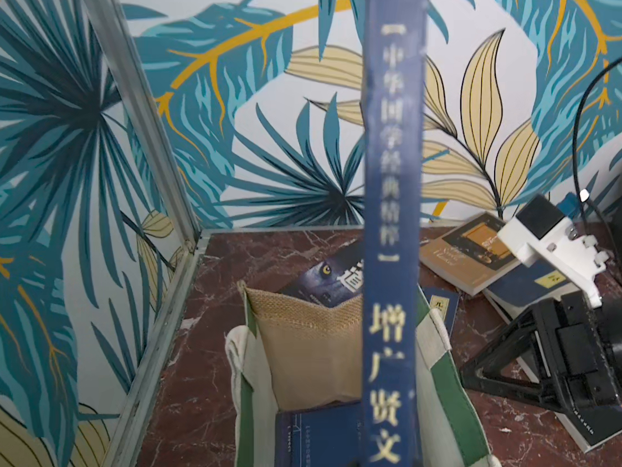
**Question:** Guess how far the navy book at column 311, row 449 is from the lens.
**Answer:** 414 millimetres from the camera.

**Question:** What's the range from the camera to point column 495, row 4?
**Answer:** It's about 555 millimetres away.

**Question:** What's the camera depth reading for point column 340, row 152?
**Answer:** 712 millimetres.

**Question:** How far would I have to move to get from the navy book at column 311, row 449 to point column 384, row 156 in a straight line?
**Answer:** They're about 432 millimetres apart.

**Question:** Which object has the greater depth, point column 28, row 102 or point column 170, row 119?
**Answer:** Point column 170, row 119 is the more distant one.

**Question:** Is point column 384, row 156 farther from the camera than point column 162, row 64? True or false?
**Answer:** False.

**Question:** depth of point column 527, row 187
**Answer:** The depth is 733 millimetres.

